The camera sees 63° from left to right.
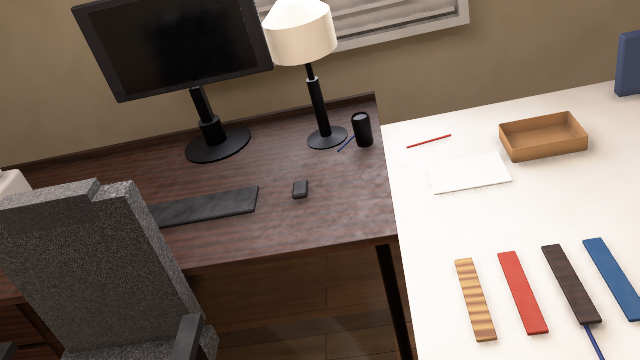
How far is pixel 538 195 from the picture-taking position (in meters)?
1.645

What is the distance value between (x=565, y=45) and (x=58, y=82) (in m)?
2.965

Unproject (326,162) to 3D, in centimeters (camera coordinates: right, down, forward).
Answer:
(2.6, -7.0, 208.7)

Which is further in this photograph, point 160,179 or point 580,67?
point 580,67

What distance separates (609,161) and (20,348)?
8.056ft

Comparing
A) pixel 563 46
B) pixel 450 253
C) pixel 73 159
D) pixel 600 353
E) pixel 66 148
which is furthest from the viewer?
pixel 66 148

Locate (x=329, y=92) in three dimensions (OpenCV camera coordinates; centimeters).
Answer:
(5.7, -52.6, 314.5)

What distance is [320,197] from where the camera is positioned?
1905 millimetres

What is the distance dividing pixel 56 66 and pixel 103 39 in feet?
3.808

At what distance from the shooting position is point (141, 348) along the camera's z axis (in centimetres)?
180.8

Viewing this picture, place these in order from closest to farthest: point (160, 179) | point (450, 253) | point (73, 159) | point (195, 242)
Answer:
point (450, 253) < point (195, 242) < point (160, 179) < point (73, 159)

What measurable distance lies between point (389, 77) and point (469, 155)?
4.252ft

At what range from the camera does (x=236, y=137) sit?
2.406m

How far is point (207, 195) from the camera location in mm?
2059

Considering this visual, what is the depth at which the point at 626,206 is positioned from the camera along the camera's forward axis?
59.89 inches

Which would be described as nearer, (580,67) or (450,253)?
(450,253)

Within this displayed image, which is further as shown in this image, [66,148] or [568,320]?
[66,148]

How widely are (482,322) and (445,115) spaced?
3.524 ft

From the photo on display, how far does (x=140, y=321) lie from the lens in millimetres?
1758

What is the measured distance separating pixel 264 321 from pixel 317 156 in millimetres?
872

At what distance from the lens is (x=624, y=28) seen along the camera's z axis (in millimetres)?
2897

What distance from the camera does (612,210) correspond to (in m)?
1.521

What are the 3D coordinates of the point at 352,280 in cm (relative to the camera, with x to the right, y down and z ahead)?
(15.9, 49.1, 255.7)
